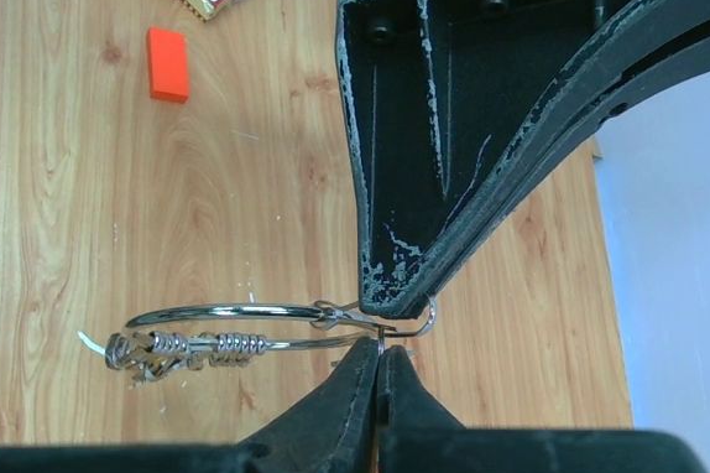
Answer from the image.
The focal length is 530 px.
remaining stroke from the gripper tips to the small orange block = 0.300 m
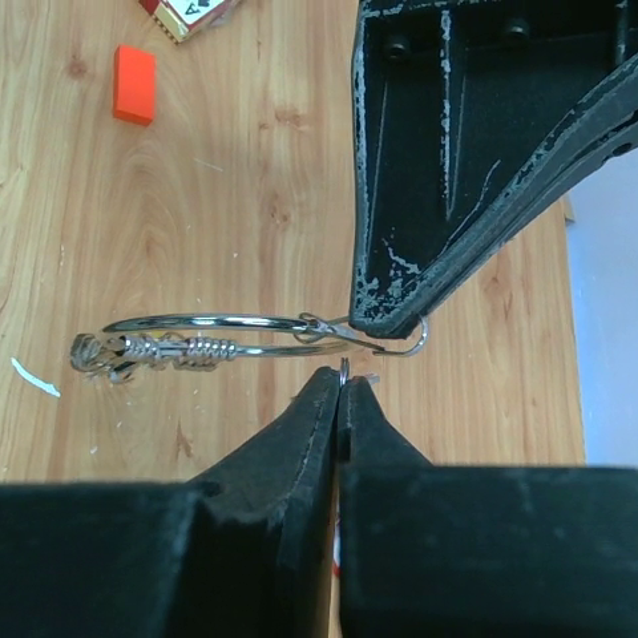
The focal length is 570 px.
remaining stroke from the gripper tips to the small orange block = 0.276 m
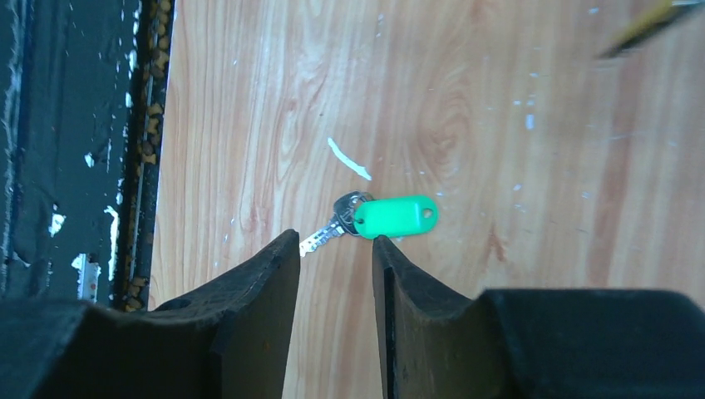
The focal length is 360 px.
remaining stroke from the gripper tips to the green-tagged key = 0.042 m
